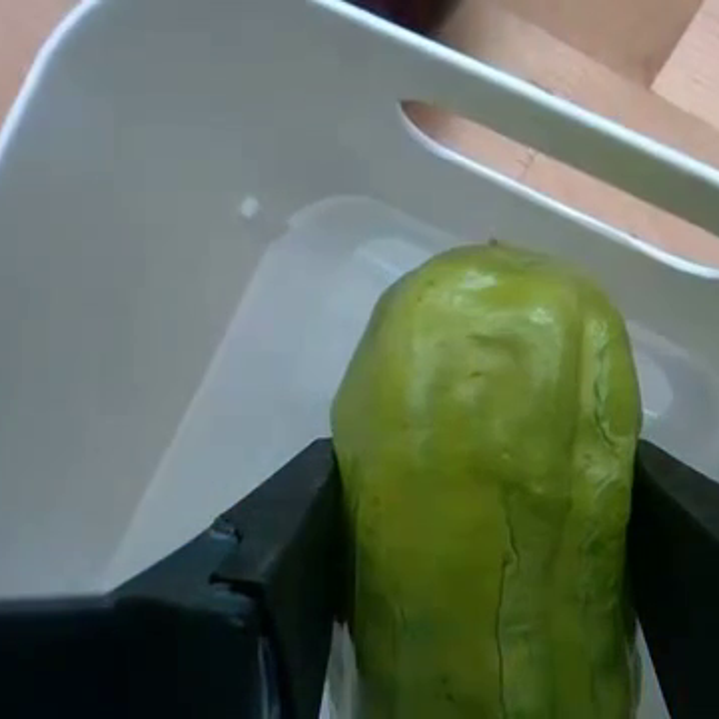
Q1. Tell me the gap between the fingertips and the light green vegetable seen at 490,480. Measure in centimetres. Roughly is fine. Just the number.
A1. 3

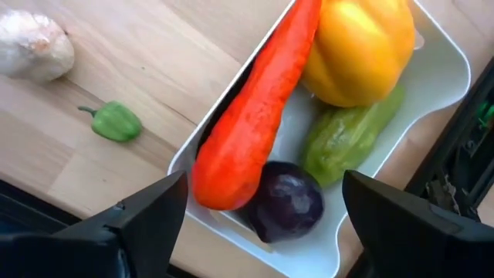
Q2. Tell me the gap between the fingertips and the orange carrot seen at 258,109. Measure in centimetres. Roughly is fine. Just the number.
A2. 4

